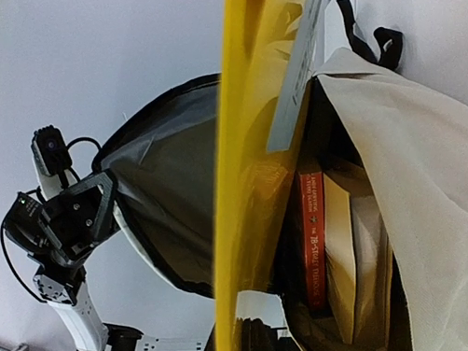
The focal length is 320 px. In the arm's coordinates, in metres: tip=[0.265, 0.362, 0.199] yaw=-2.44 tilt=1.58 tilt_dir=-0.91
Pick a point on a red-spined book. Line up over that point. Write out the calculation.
Red-spined book: at (312, 233)
Going straight down, the gripper lands: right of the image
Offset right in the image ≈ -0.036 m
Offset up in the image ≈ 0.112 m
Image right, in the arm's axes = (cos(yaw), sin(yaw)) = (cos(-2.44), sin(-2.44)) = (-0.764, -0.645)
Image up, in the arm's axes = (-sin(yaw), cos(yaw)) = (0.645, -0.764)
Move = offset right × image right + offset up × image up = -0.036 × (-0.764, -0.645) + 0.112 × (0.645, -0.764) = (0.100, -0.062) m
Goal = tip + move = (0.265, 0.362) + (0.100, -0.062) = (0.365, 0.300) m
Length of the move = √(0.100² + (-0.062)²) = 0.118 m
Lined up to begin with (within 0.02 m)? 0.118 ≥ 0.02, so no
